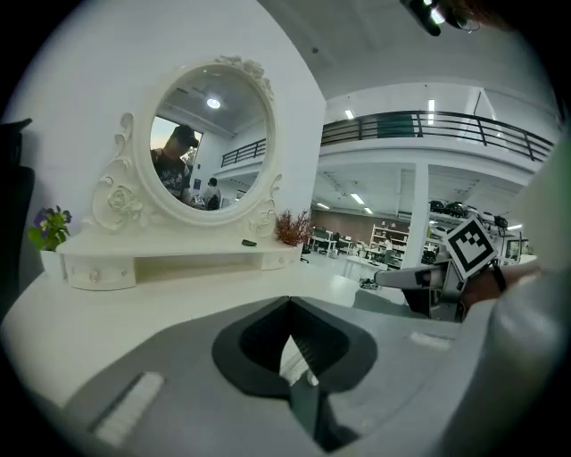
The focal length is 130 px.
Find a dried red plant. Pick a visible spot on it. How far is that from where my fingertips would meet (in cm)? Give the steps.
Where the fingertips would meet: pixel (296, 291), depth ≈ 11.0 cm
Dried red plant: pixel (292, 230), depth ≈ 62.6 cm
Forward = object depth − fingertip depth = 62.6 − 11.0 = 51.6 cm
Right of the fingertips ≈ 1.7 cm
Down from the fingertips ≈ -4.8 cm
Distance = √(forward² + right² + down²) = √(51.6² + 1.7² + (-4.8)²) = 51.9 cm
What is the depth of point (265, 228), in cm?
59.3
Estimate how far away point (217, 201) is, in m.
0.434
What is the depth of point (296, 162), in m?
0.700
